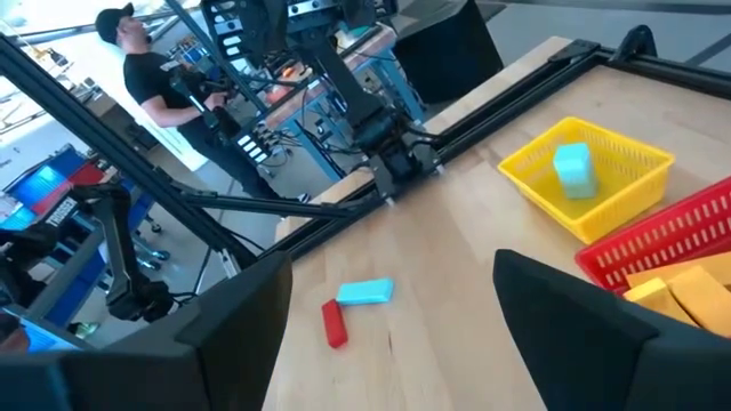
**Question:** If this picture were projected onto a translucent screen, which side would the yellow block seen at (701,296) be on for someone watching from behind it: left or right? Return JSON.
**Answer:** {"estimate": "left"}

**Question:** If you covered the half of the photo that does show the yellow basket seen at (631,163), which half would stay visible, left or right? Return JSON.
**Answer:** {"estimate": "left"}

**Question:** With respect to the yellow block seen at (701,296), does a leftward slide of the gripper in the camera image move it away from it or toward it? Return JSON.
**Answer:** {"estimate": "away from it"}

**Question:** If you stood where the camera is, facing the same way, which way, right or left, would you turn your head to look straight at the yellow basket seen at (631,163)? Return JSON.
**Answer:** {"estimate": "right"}

**Question:** If the gripper always grabs whichever remaining object is closest to the camera, would it grab the red block seen at (336,331) earlier than the yellow block seen at (701,296)? Return JSON.
**Answer:** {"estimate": "no"}

